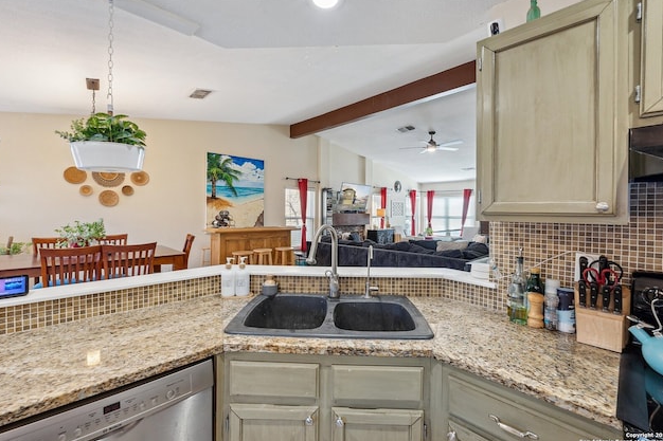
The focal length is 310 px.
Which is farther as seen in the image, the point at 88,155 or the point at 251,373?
the point at 88,155

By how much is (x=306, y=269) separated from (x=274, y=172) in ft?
14.4

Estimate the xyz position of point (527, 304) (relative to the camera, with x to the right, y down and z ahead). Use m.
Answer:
(0.83, 0.35, 1.32)

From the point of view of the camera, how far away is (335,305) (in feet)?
5.09

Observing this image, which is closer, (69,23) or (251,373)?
(251,373)

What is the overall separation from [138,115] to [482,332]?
16.9ft

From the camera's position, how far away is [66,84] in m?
3.26

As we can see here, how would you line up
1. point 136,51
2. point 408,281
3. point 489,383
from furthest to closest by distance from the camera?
point 136,51, point 408,281, point 489,383

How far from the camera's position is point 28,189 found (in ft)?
13.3

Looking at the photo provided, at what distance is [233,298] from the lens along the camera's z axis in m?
1.67

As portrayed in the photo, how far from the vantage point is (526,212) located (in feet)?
3.81

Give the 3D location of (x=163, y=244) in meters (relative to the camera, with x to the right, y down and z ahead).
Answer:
(-2.60, 0.38, 4.82)

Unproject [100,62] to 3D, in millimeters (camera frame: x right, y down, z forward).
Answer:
(-2112, -1441, 2838)

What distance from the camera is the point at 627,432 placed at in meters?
0.72

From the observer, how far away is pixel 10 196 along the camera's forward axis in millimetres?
3983

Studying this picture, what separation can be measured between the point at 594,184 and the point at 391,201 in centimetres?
894

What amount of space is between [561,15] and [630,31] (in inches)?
8.4

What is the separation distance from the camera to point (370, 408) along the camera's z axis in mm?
1102

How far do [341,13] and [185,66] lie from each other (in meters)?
1.99

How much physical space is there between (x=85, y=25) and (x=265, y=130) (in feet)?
11.7

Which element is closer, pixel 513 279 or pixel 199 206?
pixel 513 279

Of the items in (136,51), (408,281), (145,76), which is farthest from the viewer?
(145,76)

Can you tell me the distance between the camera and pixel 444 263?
13.0ft
